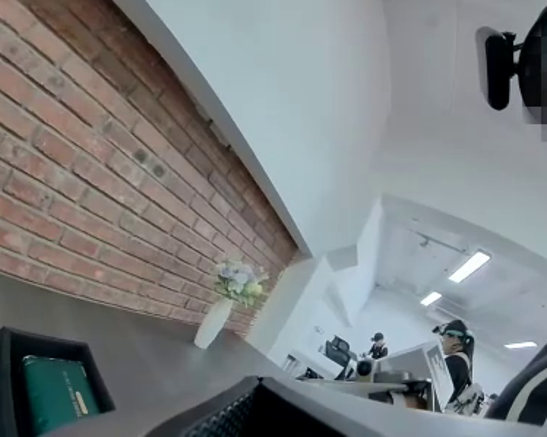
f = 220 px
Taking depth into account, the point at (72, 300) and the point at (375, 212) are 1.747 metres apart.
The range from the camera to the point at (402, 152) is 1.706 metres.
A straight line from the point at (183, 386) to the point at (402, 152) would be 2.047 metres long.
